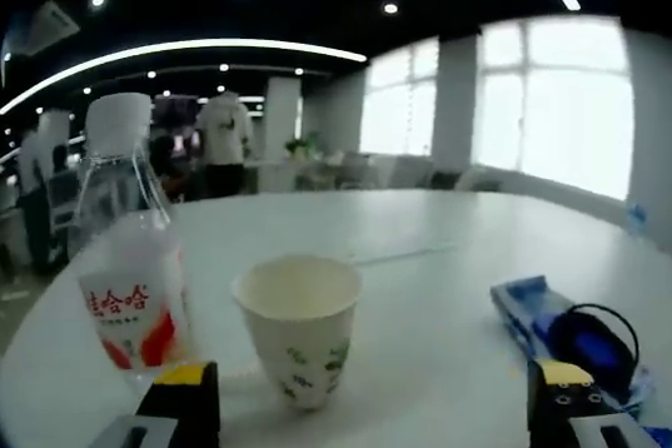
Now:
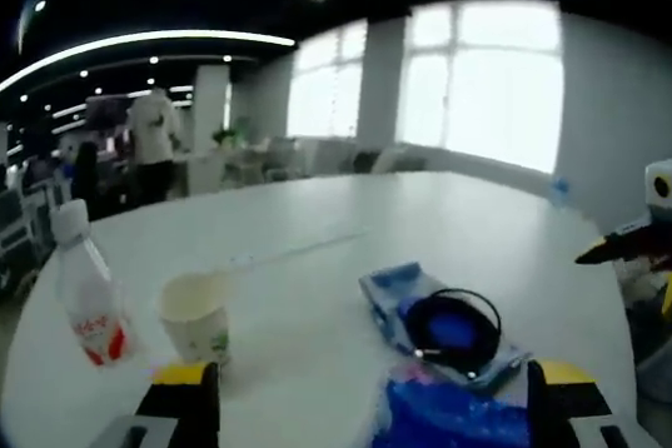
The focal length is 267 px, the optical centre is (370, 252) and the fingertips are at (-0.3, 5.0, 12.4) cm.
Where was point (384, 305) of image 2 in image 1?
[523, 320]
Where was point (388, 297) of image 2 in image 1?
[524, 311]
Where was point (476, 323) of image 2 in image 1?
[614, 344]
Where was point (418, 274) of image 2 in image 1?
[545, 289]
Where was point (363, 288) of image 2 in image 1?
[495, 299]
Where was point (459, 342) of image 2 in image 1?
[605, 363]
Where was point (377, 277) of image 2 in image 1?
[513, 288]
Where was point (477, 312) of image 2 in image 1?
[612, 333]
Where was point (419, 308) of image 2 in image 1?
[559, 325]
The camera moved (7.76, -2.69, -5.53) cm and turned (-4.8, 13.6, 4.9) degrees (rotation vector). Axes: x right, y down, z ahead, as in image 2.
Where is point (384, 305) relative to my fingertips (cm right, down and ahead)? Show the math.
In image 1: (523, 320)
Lens distortion: too large to triangulate
Estimated depth: about 30.7 cm
Right of the camera = (x - centre x) * depth / focal length = (384 - 370) * 30.7 / 267 = 1.6 cm
Down from the camera = (y - centre y) * depth / focal length = (305 - 252) * 30.7 / 267 = 6.1 cm
From the fingertips = (right, down, depth) - fingertips = (1.6, 6.1, 30.7) - (-0.3, 5.0, 12.4) = (1.9, 1.1, 18.3) cm
Between the fingers? no
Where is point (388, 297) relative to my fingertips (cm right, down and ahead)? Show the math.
In image 1: (524, 311)
Lens distortion: too large to triangulate
Estimated depth: about 32.6 cm
Right of the camera = (x - centre x) * depth / focal length = (388 - 370) * 32.6 / 267 = 2.2 cm
Down from the camera = (y - centre y) * depth / focal length = (297 - 252) * 32.6 / 267 = 5.5 cm
From the fingertips = (right, down, depth) - fingertips = (2.2, 5.5, 32.6) - (-0.3, 5.0, 12.4) = (2.5, 0.5, 20.2) cm
Between the fingers? no
